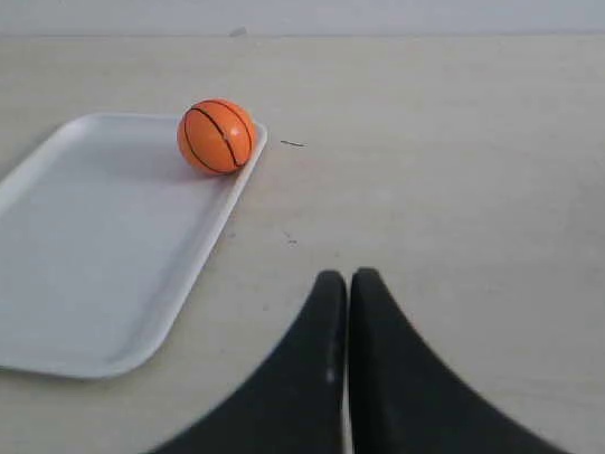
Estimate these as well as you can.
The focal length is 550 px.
Sliding the tray at (96, 254) straight sideways out of the frame, which way is the longer trip, left or right? Return JSON.
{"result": "right"}
Seen from the camera, would moving rightward make the gripper's sideways miss of the orange ball at (216, 136) worse? Return JSON.
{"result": "yes"}
